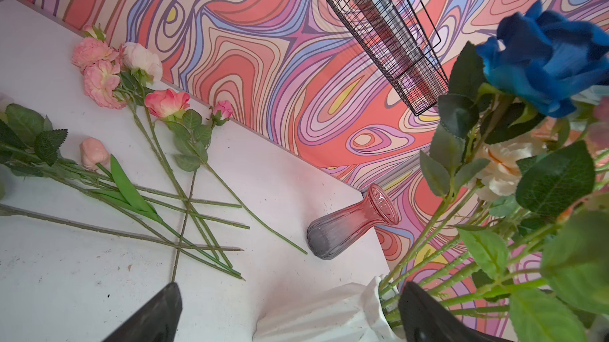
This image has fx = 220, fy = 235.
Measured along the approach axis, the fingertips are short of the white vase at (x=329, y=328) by 104 mm.
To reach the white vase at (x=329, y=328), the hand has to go right.
